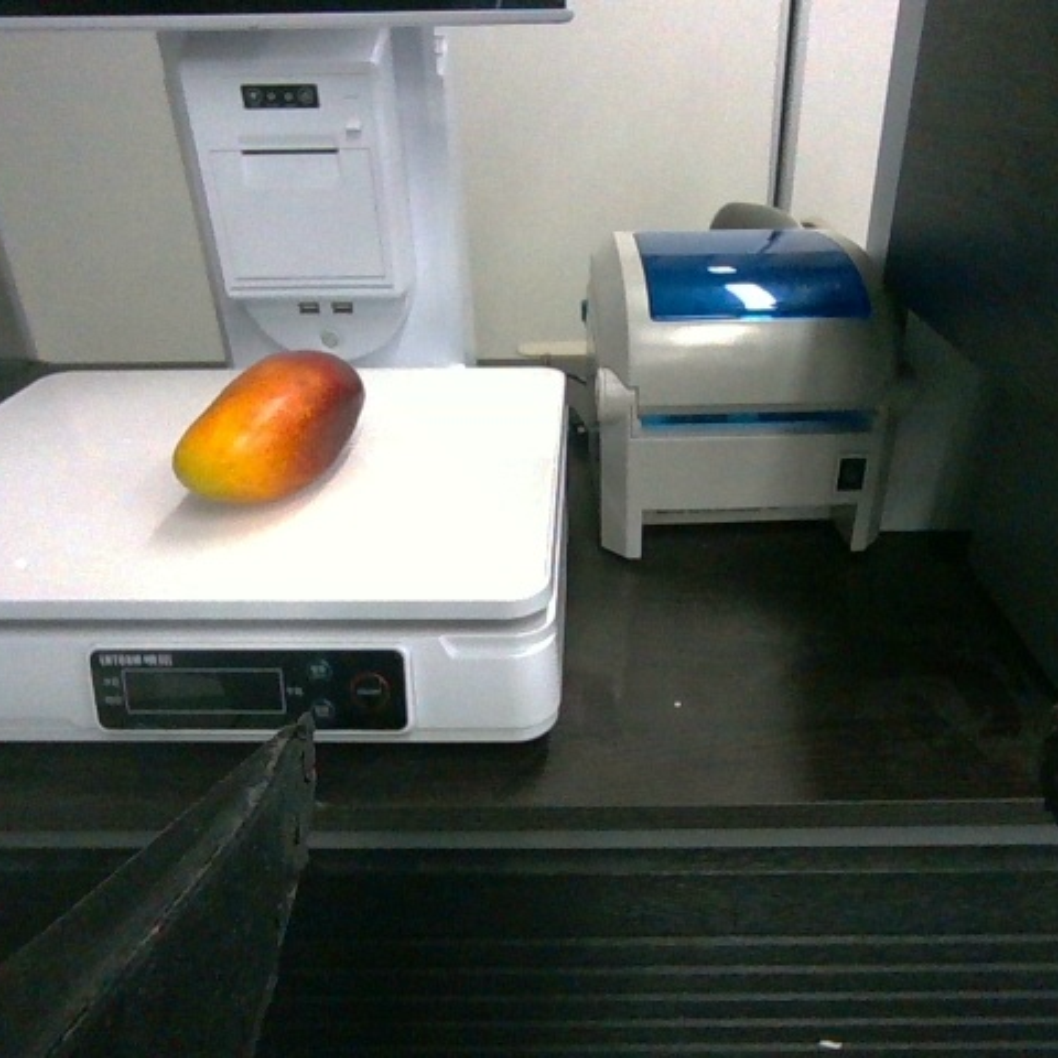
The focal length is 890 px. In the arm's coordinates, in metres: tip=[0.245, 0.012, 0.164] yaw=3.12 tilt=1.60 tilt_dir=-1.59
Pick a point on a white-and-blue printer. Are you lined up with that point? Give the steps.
White-and-blue printer: pixel (746, 386)
Where the gripper would land if it went straight down: below the image
Offset right in the image ≈ 0.072 m
Offset up in the image ≈ 0.405 m
Image right, in the arm's axes = (cos(yaw), sin(yaw)) = (cos(3.12), sin(3.12)) = (-1.000, 0.022)
Image up, in the arm's axes = (-sin(yaw), cos(yaw)) = (-0.022, -1.000)
Move = offset right * image right + offset up * image up = 0.072 * (-1.000, 0.022) + 0.405 * (-0.022, -1.000) = (-0.081, -0.403) m
New position = tip + move = (0.245, 0.012) + (-0.081, -0.403) = (0.164, -0.391) m
Length of the move = sqrt((-0.081)^2 + (-0.403)^2) = 0.411 m
Lined up (within 0.02 m)? 0.411 >= 0.02, so no
